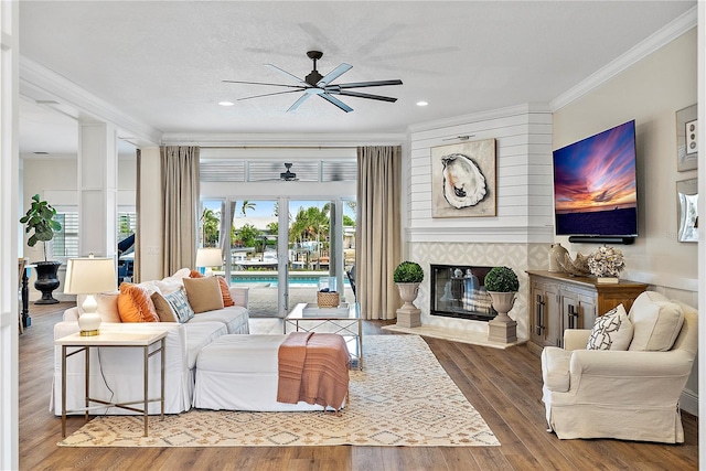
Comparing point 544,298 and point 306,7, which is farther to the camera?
point 544,298

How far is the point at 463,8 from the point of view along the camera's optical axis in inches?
139

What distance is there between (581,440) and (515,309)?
3150 millimetres

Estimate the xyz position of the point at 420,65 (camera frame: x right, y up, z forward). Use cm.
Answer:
(62, 155, 472)

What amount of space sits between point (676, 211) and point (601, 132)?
3.82ft

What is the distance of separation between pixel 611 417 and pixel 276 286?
18.5 ft

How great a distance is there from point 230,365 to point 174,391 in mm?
404

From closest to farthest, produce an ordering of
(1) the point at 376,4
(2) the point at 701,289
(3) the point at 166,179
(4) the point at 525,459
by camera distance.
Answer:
(2) the point at 701,289
(4) the point at 525,459
(1) the point at 376,4
(3) the point at 166,179

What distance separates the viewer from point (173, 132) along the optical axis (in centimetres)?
772

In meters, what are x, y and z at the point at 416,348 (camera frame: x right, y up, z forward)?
(0.70, -1.25, 5.75)

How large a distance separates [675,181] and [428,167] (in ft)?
11.4

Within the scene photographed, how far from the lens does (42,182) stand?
9875mm

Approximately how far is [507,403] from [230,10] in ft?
11.4

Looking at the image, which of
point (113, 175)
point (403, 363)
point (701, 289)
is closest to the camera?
point (701, 289)

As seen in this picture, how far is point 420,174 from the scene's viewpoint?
23.4ft

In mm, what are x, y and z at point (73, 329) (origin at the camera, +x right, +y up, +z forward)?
(-1943, -652, 3604)

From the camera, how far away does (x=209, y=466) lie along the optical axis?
284 centimetres

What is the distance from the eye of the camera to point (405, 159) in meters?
7.79

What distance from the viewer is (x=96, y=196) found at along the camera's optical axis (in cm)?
596

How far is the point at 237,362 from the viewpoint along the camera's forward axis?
12.0 ft

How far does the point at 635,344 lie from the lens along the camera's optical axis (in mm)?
3295
